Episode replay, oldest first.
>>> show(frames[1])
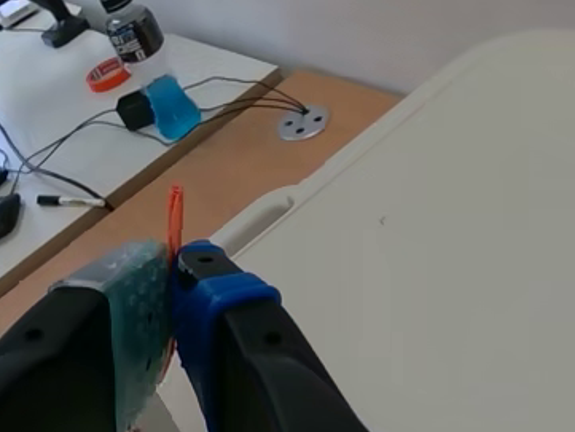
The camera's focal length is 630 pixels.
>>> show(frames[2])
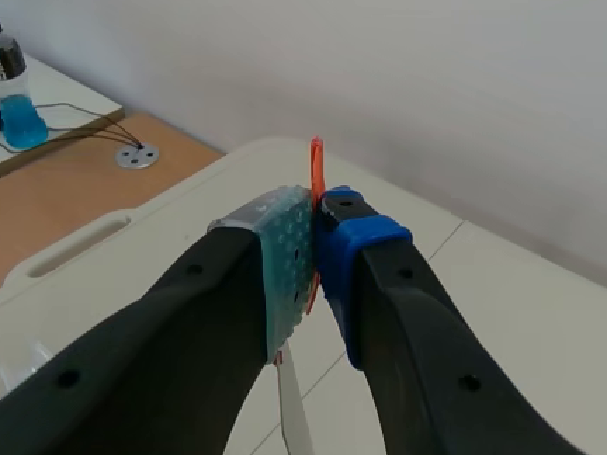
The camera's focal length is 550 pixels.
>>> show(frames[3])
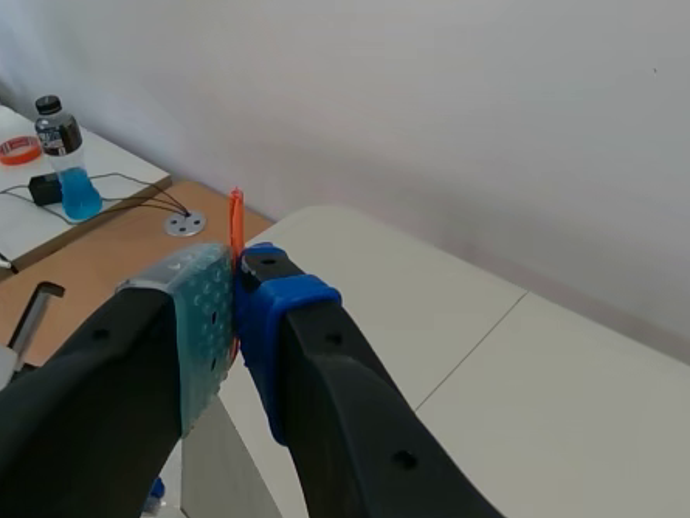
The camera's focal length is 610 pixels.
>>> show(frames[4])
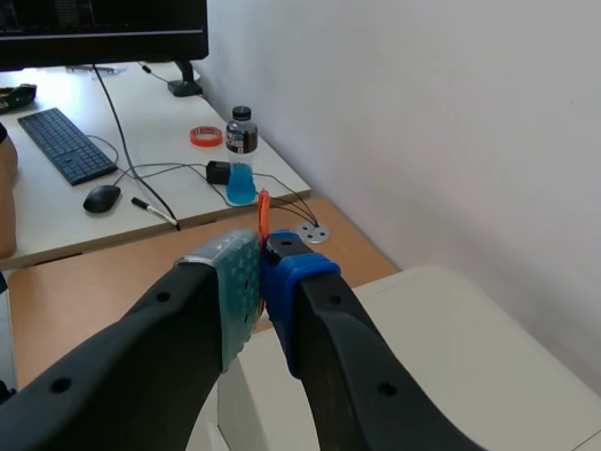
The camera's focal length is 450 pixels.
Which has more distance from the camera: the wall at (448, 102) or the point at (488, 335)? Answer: wall at (448, 102)
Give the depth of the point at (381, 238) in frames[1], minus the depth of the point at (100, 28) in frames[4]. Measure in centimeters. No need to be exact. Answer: -82
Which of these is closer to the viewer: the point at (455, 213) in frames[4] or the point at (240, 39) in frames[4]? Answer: point at (455, 213) in frames[4]
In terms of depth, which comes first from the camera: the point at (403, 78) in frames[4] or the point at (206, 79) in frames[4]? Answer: point at (403, 78) in frames[4]
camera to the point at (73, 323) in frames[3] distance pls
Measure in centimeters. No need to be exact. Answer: 89
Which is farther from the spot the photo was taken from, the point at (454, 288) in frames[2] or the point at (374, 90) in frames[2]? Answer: point at (374, 90) in frames[2]
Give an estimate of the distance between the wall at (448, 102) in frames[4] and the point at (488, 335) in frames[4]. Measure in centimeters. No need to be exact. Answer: 38
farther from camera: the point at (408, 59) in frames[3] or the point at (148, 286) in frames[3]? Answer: point at (408, 59) in frames[3]
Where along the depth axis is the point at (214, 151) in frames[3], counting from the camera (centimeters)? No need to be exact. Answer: 107
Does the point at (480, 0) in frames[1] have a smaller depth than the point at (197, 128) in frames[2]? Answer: yes
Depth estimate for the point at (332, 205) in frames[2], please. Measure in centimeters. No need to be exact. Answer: 12
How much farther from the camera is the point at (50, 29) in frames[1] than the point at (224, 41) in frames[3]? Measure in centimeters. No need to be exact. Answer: 55
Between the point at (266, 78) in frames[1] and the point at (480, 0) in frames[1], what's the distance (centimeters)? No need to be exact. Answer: 40
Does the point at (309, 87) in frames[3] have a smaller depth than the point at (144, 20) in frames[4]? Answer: yes
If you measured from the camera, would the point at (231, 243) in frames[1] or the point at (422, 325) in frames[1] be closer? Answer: point at (422, 325) in frames[1]
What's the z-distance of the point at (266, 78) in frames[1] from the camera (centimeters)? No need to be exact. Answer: 98
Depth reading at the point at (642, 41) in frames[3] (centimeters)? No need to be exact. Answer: 54
